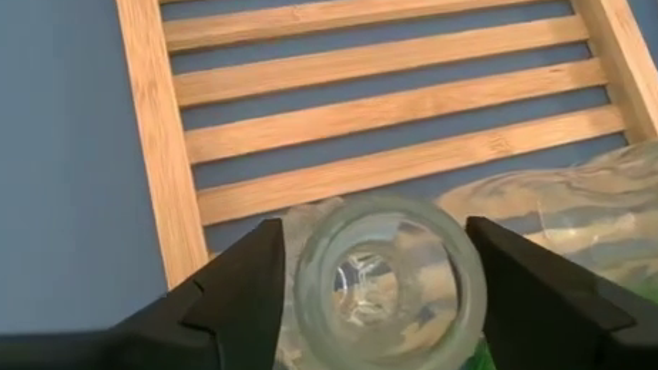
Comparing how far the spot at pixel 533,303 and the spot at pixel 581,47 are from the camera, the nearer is the spot at pixel 533,303.
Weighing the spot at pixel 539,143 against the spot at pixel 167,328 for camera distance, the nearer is the spot at pixel 167,328.
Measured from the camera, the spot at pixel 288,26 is 22.1cm away.
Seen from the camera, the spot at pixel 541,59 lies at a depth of 24.6cm.
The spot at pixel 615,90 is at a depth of 24.6cm.
